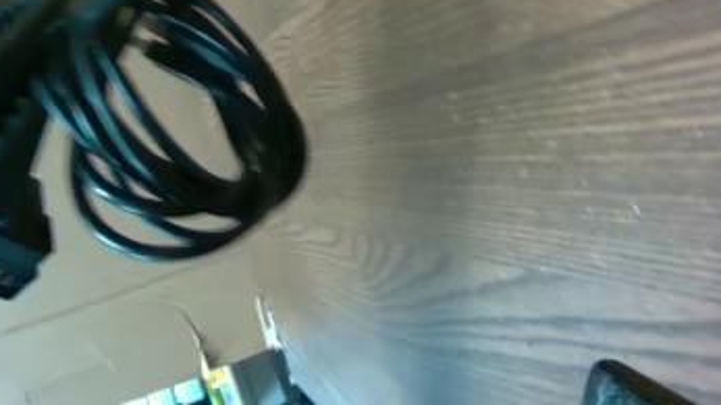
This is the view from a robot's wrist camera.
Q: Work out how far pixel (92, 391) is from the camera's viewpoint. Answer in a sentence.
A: Measured from the camera, pixel (92, 391) is 88.0 centimeters away.
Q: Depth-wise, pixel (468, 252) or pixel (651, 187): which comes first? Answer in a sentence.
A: In the depth comparison of pixel (468, 252) and pixel (651, 187), the closer one is pixel (651, 187).
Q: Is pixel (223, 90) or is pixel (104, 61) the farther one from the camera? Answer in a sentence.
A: Of pixel (223, 90) and pixel (104, 61), the more remote from the camera is pixel (223, 90).
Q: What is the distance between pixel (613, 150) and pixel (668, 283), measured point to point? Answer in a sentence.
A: From pixel (613, 150) to pixel (668, 283) it is 4.4 centimeters.
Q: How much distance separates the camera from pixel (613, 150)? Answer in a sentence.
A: The picture puts pixel (613, 150) at a depth of 22.5 centimeters.
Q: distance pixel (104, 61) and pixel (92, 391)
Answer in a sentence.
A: Measured point to point, pixel (104, 61) and pixel (92, 391) are 81.3 centimeters apart.
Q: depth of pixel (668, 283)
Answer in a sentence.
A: The camera is separated from pixel (668, 283) by 22.7 centimeters.
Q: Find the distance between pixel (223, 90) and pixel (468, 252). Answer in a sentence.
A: Pixel (223, 90) and pixel (468, 252) sit about 16.3 centimeters from each other.
